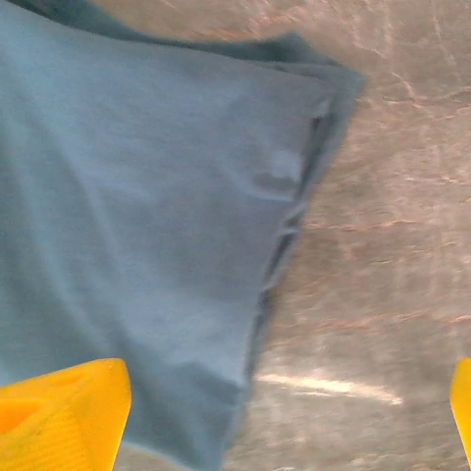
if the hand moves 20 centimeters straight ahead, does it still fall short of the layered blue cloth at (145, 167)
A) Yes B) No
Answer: B
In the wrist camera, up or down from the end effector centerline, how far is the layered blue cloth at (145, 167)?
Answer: Up by 1.7 centimeters
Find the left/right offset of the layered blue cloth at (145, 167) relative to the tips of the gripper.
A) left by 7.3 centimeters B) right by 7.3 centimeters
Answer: A
